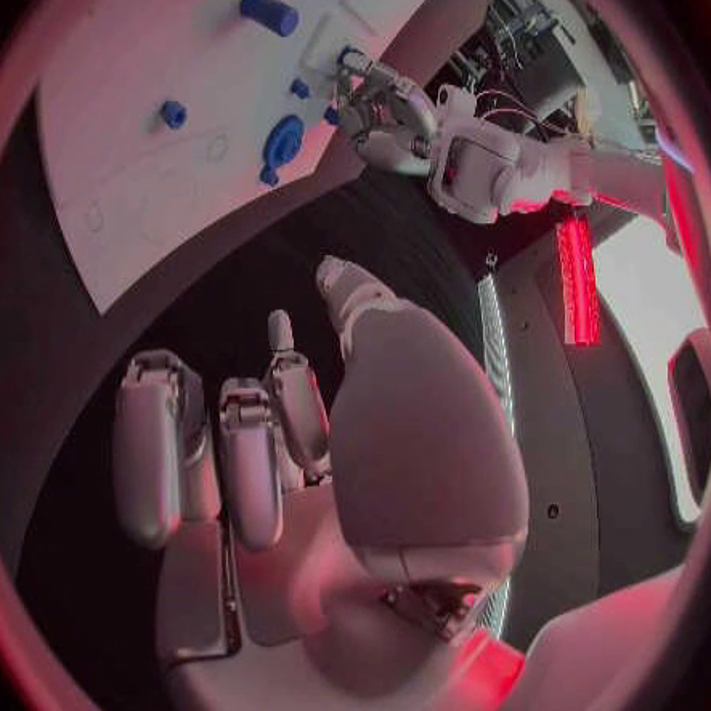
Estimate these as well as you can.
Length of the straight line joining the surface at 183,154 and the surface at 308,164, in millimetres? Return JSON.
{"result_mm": 273}

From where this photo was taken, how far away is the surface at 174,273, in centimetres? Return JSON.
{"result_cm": 21.9}

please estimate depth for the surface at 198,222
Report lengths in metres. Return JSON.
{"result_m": 0.188}

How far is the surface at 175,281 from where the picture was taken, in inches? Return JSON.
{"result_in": 9.1}

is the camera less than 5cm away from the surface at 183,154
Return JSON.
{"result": false}

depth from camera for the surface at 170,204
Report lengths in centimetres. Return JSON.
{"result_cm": 13.4}

